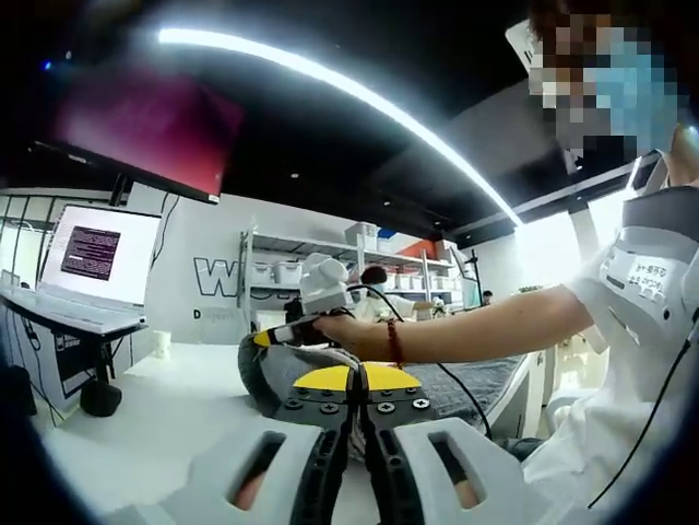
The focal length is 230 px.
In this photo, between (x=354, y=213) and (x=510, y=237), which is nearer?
(x=354, y=213)

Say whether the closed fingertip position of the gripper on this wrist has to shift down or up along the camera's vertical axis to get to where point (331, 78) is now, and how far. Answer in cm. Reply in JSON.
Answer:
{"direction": "up", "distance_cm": 145.2}

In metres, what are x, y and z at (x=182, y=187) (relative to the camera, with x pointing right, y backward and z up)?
(-0.394, -0.407, 0.172)

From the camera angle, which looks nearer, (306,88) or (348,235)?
(306,88)

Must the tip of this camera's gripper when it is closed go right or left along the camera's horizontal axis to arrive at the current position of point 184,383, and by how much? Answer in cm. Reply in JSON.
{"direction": "left", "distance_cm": 33.6}

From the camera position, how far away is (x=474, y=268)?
2.322 m

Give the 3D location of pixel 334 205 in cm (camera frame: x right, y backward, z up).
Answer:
(-30.6, -372.6, 94.0)

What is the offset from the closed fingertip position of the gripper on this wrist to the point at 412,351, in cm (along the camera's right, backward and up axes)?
(7.7, -14.6, -6.2)

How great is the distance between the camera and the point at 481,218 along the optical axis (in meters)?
4.964

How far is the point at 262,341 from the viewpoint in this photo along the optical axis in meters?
0.346

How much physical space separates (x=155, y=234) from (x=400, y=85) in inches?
103.22

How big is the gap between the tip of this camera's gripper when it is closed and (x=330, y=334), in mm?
188

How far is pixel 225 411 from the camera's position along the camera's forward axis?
239 mm

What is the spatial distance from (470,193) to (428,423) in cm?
472.7

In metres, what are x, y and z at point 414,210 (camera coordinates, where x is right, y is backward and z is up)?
(1.204, -4.373, 1.017)

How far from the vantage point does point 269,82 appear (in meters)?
1.738

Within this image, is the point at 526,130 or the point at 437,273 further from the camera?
the point at 437,273

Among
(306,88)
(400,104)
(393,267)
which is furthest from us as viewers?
(393,267)

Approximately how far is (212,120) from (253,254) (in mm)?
2540

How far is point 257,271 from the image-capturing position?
2409 millimetres

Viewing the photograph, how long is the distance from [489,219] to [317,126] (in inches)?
182.90

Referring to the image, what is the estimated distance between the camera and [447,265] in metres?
4.513

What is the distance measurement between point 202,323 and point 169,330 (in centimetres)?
77.3

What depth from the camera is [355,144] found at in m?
2.770

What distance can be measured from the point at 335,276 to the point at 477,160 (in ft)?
12.464

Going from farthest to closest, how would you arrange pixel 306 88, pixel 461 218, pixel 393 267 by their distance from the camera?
pixel 461 218, pixel 393 267, pixel 306 88

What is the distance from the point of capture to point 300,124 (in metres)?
2.349
